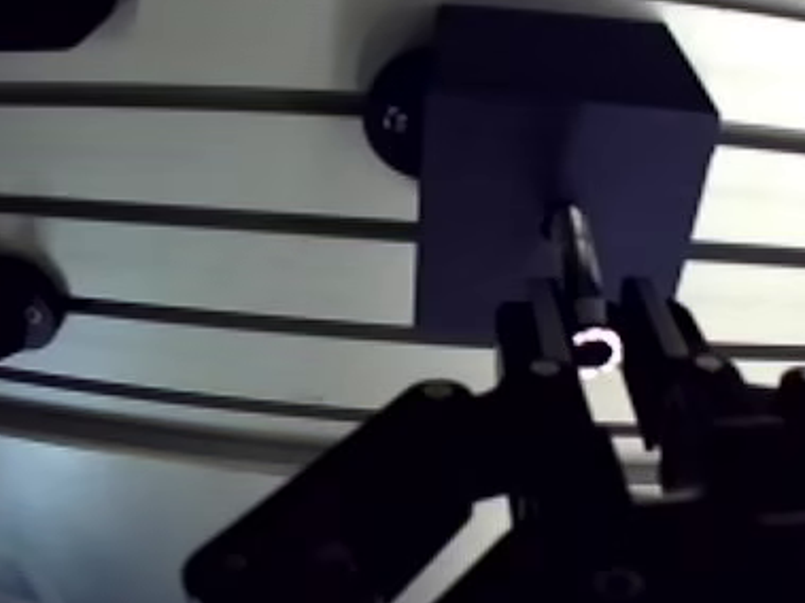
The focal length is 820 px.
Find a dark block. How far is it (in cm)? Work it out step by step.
Pixel: (572, 115)
Edges: (422, 171), (700, 193)
Size in the image = √((700 − 422)² + (193 − 171)²) = 279 px
True size ≈ 7.3 cm
Depth = focal length × true size / size in the image = 820 × 7.3 / 279 = 21.5 cm
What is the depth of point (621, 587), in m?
0.079
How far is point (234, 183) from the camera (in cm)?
29.2
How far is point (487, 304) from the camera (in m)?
0.229
